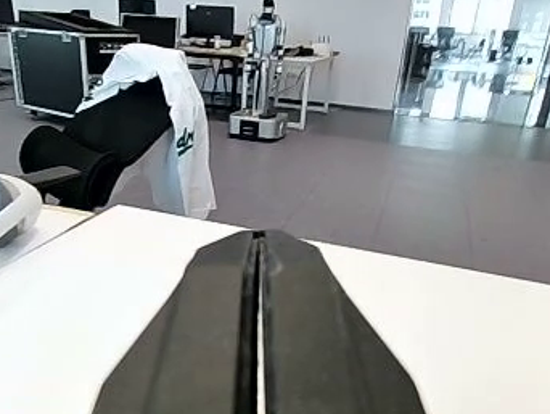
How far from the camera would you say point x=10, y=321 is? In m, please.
It's about 0.472 m away.
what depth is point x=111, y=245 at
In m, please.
Estimated at 0.638 m.
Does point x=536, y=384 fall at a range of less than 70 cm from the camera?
yes
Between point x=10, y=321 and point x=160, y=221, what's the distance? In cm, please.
Around 28.3 cm.
